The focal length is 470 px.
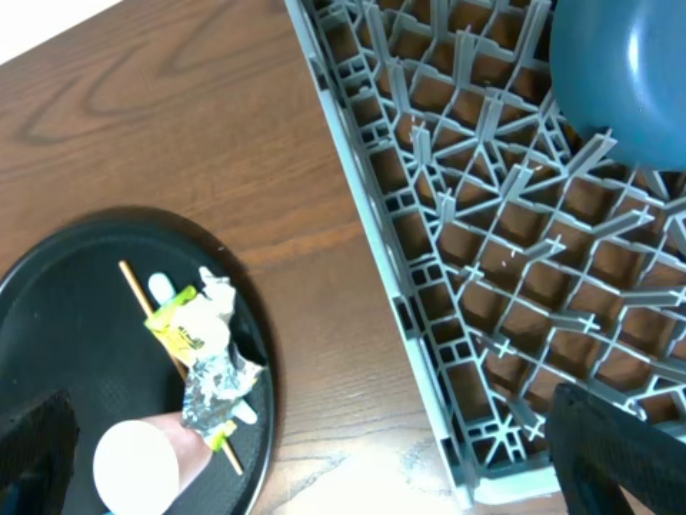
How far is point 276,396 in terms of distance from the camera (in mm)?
426

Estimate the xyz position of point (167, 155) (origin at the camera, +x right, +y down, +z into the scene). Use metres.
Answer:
(-0.184, -0.107, 0.475)

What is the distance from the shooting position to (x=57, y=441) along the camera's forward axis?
0.252 feet

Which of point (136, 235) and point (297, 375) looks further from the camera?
point (136, 235)

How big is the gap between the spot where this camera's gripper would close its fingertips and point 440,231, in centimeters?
32.0

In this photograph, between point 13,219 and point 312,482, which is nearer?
point 312,482

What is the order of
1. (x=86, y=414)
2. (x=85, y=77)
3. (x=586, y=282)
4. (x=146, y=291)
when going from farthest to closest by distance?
(x=85, y=77) → (x=146, y=291) → (x=586, y=282) → (x=86, y=414)

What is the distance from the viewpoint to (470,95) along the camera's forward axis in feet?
1.33

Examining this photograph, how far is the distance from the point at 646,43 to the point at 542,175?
0.12m

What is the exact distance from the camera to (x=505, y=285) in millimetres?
387

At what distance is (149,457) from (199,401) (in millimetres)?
62

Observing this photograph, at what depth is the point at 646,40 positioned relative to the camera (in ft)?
0.92

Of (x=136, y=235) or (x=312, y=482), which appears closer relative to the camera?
(x=312, y=482)

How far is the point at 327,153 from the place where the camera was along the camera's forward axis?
1.443ft

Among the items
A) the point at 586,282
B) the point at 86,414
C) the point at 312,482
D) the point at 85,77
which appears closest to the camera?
the point at 86,414

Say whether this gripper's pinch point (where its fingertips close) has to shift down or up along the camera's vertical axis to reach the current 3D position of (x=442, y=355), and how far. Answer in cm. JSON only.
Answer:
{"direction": "down", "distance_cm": 4.6}

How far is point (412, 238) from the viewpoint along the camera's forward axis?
40.5 cm

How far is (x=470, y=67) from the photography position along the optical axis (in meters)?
0.39

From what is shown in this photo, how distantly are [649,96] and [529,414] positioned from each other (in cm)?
23.1

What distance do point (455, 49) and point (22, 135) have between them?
489mm

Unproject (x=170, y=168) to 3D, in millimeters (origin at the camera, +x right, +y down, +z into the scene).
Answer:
(-180, -93, 473)

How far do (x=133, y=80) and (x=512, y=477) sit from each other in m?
0.52

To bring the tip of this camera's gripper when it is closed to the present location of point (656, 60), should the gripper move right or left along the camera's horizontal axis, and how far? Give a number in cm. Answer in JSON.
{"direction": "right", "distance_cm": 19.1}

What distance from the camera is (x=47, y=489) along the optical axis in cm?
8.1

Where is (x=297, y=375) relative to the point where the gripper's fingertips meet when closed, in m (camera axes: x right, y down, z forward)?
(-0.035, 0.074, 0.331)

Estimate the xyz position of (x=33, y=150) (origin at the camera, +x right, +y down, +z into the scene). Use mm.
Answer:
(-359, -124, 511)

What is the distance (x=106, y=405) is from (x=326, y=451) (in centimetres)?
23.1
